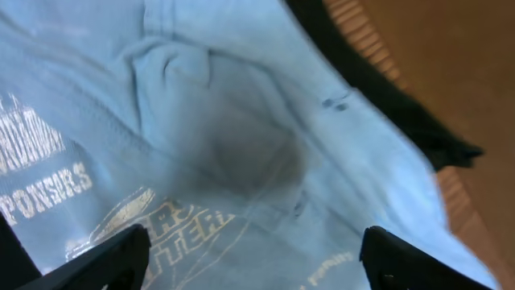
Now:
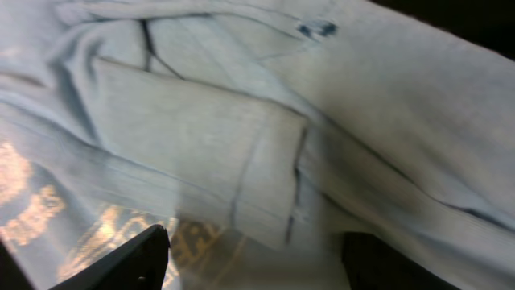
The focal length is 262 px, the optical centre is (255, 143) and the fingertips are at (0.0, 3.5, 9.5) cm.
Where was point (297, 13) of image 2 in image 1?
[328, 91]
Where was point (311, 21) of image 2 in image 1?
[334, 98]
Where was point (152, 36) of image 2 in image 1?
[213, 65]
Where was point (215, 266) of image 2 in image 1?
[220, 246]
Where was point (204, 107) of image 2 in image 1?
[252, 130]
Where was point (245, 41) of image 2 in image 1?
[289, 96]
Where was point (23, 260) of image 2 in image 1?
[23, 233]
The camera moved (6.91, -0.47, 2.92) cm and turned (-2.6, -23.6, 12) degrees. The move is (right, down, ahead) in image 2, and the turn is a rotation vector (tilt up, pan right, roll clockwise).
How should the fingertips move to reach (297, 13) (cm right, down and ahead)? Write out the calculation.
In image 1: (328, 91)
Lens distortion: small
Without the rotation = (328, 91) rotated by (2.6, 23.6, -12) degrees = (451, 34)
Disparity in x = 451 - 297 = 154 px
Pixels from centre = 451 - 255 = 196 px
Depth = (focal length × move right - pixels from centre × move ahead) / disparity = (262 × 6.91 - 196 × 2.92) / 154 = (1810.42 - 572.32) / 154 = 1238.1 / 154 = 8.0 cm
Right of the camera = (x - centre x) × depth / focal length = (297 - 255) × 8.0 / 262 = 1.3 cm
Down from the camera = (y - centre y) × depth / focal length = (13 - 143) × 8.0 / 262 = -4.0 cm
Offset = (right, down, depth) - fingertips = (1.3, -4.0, 8.0) - (0.0, 3.5, 9.5) = (1.3, -7.5, -1.5) cm
Between the fingers? no
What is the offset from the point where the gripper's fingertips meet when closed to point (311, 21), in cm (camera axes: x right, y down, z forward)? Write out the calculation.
In image 1: (334, 98)
Lens distortion: small
Without the rotation = (334, 98) rotated by (2.6, 23.6, -12) degrees = (462, 40)
Disparity in x = 462 - 311 = 151 px
Pixels from centre = 462 - 255 = 207 px
Depth = (focal length × move right - pixels from centre × move ahead) / disparity = (262 × 6.91 - 207 × 2.92) / 151 = (1810.42 - 604.44) / 151 = 1205.98 / 151 = 8.0 cm
Right of the camera = (x - centre x) × depth / focal length = (311 - 255) × 8.0 / 262 = 1.7 cm
Down from the camera = (y - centre y) × depth / focal length = (21 - 143) × 8.0 / 262 = -3.7 cm
Offset = (right, down, depth) - fingertips = (1.7, -3.7, 8.0) - (0.0, 3.5, 9.5) = (1.7, -7.2, -1.5) cm
Between the fingers? no
